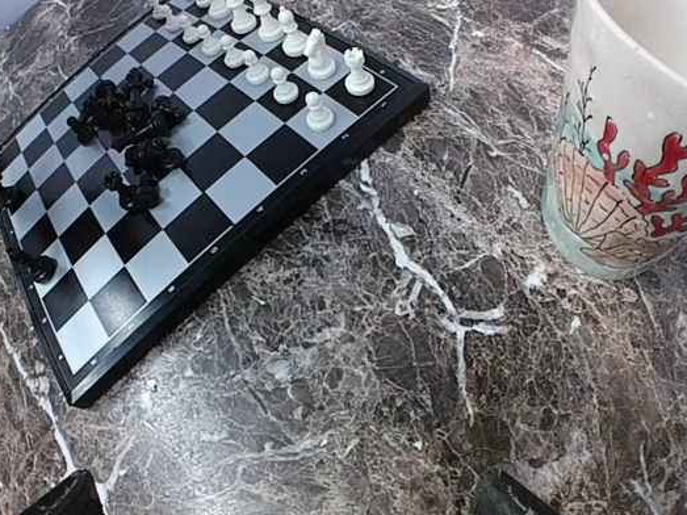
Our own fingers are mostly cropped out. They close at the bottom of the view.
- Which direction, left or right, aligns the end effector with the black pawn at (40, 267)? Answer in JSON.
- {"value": "left"}
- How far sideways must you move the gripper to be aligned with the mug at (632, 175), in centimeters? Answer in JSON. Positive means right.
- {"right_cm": 11.4}
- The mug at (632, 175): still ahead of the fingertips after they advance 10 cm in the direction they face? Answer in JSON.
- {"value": false}
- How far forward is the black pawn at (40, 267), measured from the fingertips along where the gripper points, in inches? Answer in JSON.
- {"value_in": 7.1}
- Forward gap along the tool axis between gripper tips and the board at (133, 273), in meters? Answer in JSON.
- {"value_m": 0.165}
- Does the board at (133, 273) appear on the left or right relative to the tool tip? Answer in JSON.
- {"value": "left"}
